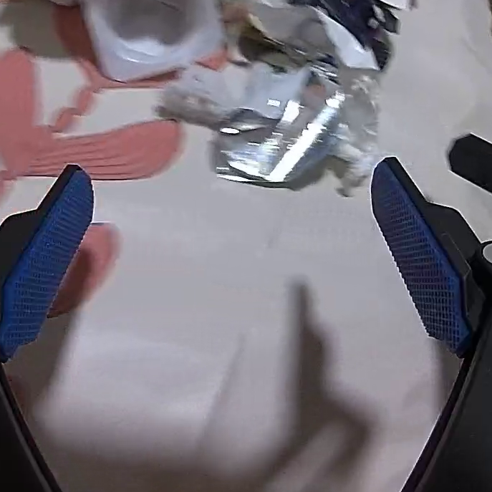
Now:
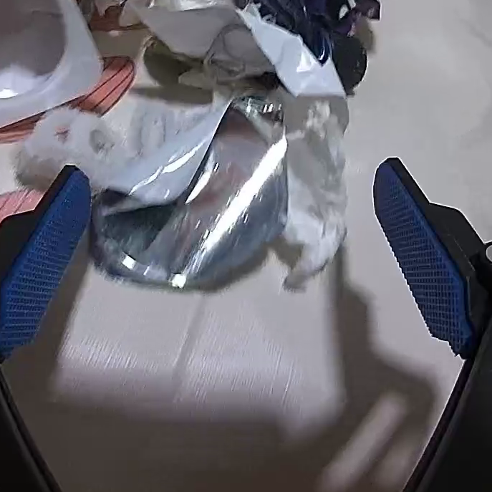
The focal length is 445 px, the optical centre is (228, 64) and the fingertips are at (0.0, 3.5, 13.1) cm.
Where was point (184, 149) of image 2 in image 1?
[278, 95]
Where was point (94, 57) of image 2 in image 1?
[220, 34]
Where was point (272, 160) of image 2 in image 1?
[331, 107]
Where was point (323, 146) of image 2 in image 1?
[366, 99]
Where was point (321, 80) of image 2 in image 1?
[365, 60]
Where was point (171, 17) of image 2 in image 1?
[270, 12]
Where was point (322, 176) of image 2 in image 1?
[364, 119]
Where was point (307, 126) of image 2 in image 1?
[353, 88]
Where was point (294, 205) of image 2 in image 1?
[343, 138]
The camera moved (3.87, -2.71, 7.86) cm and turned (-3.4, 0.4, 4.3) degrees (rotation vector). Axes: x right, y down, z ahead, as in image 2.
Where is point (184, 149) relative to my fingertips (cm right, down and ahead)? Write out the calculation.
In image 1: (278, 95)
Lens distortion: small
Corrected for the turn = (278, 95) rotated by (3.4, -0.4, -4.3) degrees = (276, 65)
Shift in x = 276 - 184 = 92 px
Pixels from centre = 276 - 228 = 48 px
Depth = (focal length * move right - pixels from centre * move ahead) / shift = (445 * 3.87 - 48 * 7.86) / 92 = (1722.15 - 377.28) / 92 = 1344.87 / 92 = 14.6 cm
Right of the camera = (x - centre x) * depth / focal length = (184 - 228) * 14.6 / 445 = -1.4 cm
Down from the camera = (y - centre y) * depth / focal length = (149 - 64) * 14.6 / 445 = 2.8 cm
From the fingertips = (right, down, depth) - fingertips = (-1.4, 2.8, 14.6) - (0.0, 3.5, 13.1) = (-1.4, -0.7, 1.5) cm
Would closing now pinch that exact spot? no
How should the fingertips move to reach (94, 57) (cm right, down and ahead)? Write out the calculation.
In image 1: (220, 34)
Lens distortion: small
Corrected for the turn = (220, 34) rotated by (3.4, -0.4, -4.3) degrees = (214, 8)
Shift in x = 214 - 94 = 120 px
Pixels from centre = 214 - 228 = -14 px
Depth = (focal length * move right - pixels from centre * move ahead) / shift = (445 * 3.87 - (-14) * 7.86) / 120 = (1722.15 - (-110.04)) / 120 = 1832.19 / 120 = 15.3 cm
Right of the camera = (x - centre x) * depth / focal length = (94 - 228) * 15.3 / 445 = -4.6 cm
Down from the camera = (y - centre y) * depth / focal length = (57 - 64) * 15.3 / 445 = -0.2 cm
From the fingertips = (right, down, depth) - fingertips = (-4.6, -0.2, 15.3) - (0.0, 3.5, 13.1) = (-4.6, -3.7, 2.2) cm
Would closing now pinch that exact spot? no
